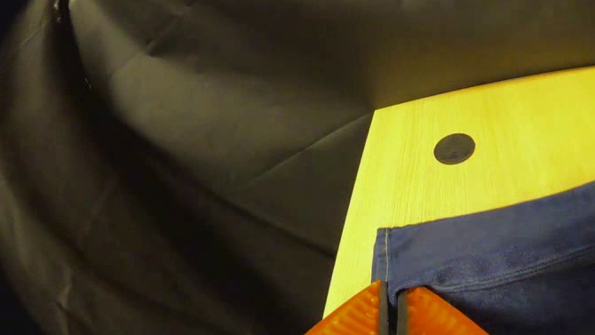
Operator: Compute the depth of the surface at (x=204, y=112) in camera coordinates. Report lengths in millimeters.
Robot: Approx. 489 mm
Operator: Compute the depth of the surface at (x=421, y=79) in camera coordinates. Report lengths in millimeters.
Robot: Approx. 352 mm
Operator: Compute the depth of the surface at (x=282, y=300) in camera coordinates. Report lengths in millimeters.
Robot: Approx. 639 mm
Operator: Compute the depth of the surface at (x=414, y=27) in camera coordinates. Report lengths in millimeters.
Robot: Approx. 289 mm
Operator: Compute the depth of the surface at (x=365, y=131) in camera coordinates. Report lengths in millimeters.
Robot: Approx. 457 mm
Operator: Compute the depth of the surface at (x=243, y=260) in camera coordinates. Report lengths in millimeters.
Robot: Approx. 615 mm
